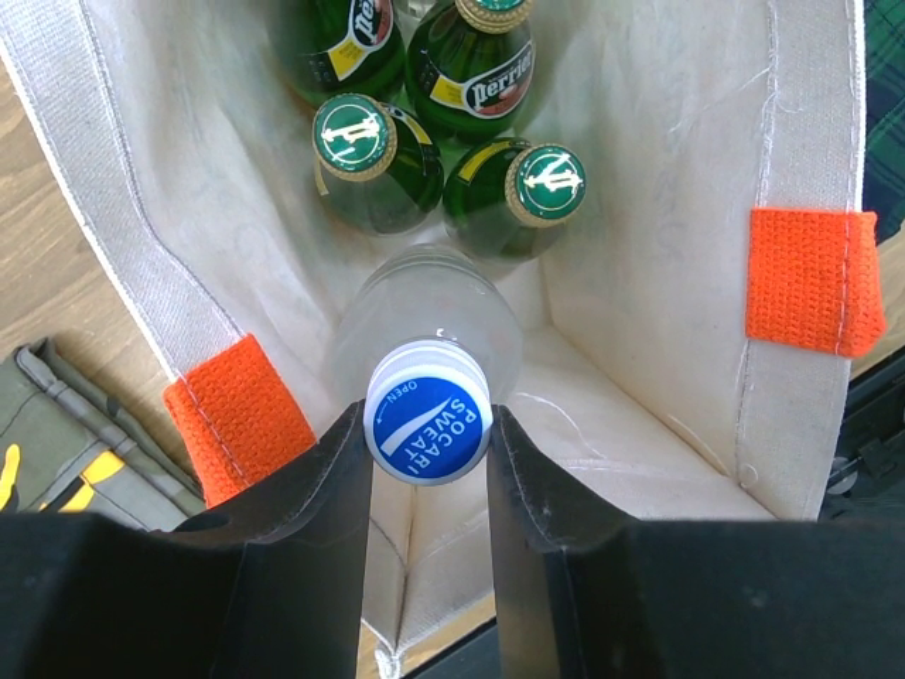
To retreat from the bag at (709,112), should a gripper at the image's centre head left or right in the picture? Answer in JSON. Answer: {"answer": "left"}
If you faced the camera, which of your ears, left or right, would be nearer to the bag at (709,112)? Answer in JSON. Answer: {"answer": "left"}
